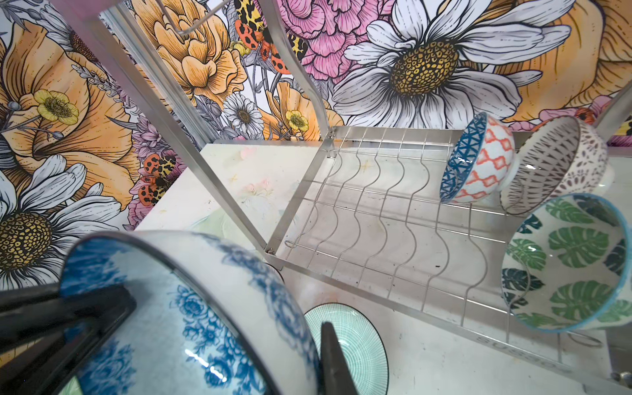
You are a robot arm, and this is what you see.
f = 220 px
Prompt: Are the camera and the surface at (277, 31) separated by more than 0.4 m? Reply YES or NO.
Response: NO

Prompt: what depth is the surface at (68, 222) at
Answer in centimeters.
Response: 48.4 cm

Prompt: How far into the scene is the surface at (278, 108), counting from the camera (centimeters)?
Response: 55.7 cm

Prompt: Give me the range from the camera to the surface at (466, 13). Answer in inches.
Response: 12.1 in

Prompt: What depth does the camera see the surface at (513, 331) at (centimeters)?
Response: 25.2 cm

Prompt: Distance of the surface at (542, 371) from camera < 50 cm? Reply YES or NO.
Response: YES

